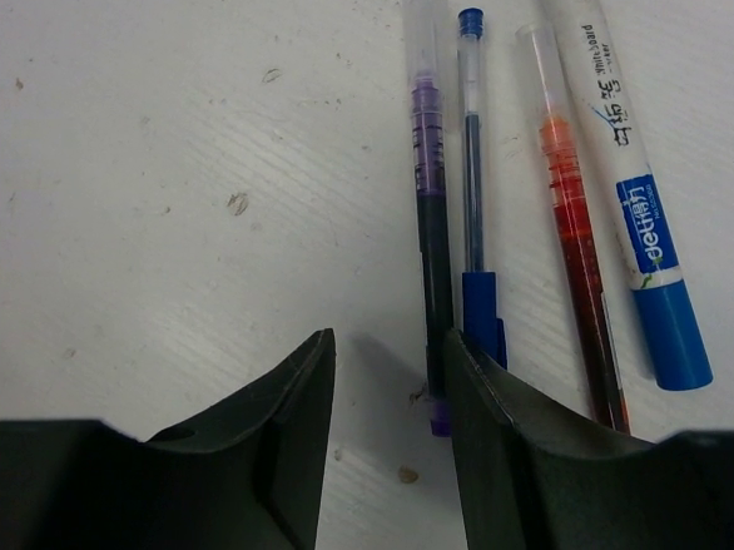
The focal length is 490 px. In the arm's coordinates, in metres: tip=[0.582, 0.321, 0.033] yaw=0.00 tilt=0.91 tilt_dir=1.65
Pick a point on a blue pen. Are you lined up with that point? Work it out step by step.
Blue pen: at (484, 327)
Spot straight below the gripper: (392, 312)
Error right in the image ≈ 0.029 m
Error up in the image ≈ -0.004 m
Image right, in the arm's axes = (cos(yaw), sin(yaw)) = (cos(0.00), sin(0.00)) = (1.000, 0.000)
Image up, in the arm's axes = (-sin(yaw), cos(yaw)) = (0.000, 1.000)
Move = error right × image right + error up × image up = 0.029 × (1.000, 0.000) + (-0.004) × (0.000, 1.000) = (0.029, -0.004) m
Target = tip + move = (0.582, 0.321) + (0.029, -0.004) = (0.611, 0.317) m
Length of the move = √(0.029² + (-0.004)²) = 0.029 m
Lined up (within 0.02 m)? 0.029 ≥ 0.02, so no
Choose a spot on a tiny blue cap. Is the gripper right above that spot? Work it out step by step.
Tiny blue cap: at (472, 16)
Spot straight below the gripper: (392, 312)
Error right in the image ≈ 0.027 m
Error up in the image ≈ 0.094 m
Image right, in the arm's axes = (cos(yaw), sin(yaw)) = (cos(0.00), sin(0.00)) = (1.000, 0.000)
Image up, in the arm's axes = (-sin(yaw), cos(yaw)) = (0.000, 1.000)
Move = error right × image right + error up × image up = 0.027 × (1.000, 0.000) + 0.094 × (0.000, 1.000) = (0.027, 0.094) m
Target = tip + move = (0.582, 0.321) + (0.027, 0.094) = (0.609, 0.415) m
Length of the move = √(0.027² + 0.094²) = 0.098 m
Lined up (within 0.02 m)? 0.098 ≥ 0.02, so no
